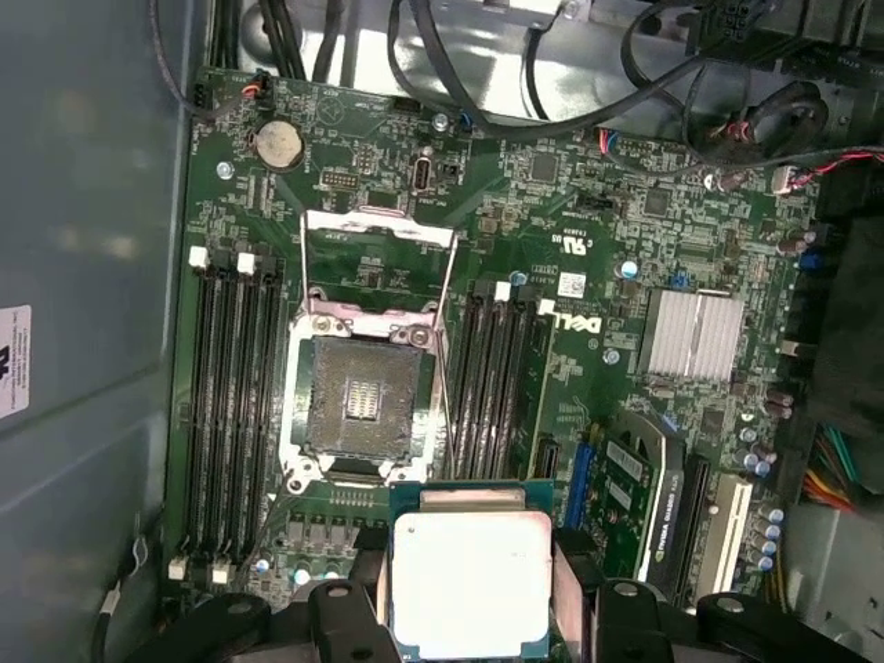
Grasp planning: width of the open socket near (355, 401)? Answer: 74 mm
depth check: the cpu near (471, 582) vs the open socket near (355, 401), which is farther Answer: The open socket
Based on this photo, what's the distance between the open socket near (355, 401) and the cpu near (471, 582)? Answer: 138 mm
